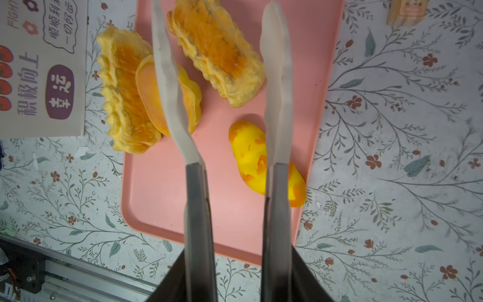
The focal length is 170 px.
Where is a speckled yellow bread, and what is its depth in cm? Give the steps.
Position in the image: (213, 43)
Edges: (193, 64), (240, 30)
Size in pixels = sqrt((240 - 193)**2 + (64 - 30)**2) = 58 px
Physical size ~ 6.4 cm
Distance = focal length * physical size / size in pixels = 170 * 6.4 / 58 = 18.8 cm
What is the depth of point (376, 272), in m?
0.229
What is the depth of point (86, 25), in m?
0.259
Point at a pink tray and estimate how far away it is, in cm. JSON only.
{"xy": [153, 196], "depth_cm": 26.6}
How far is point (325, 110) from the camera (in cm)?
22.2
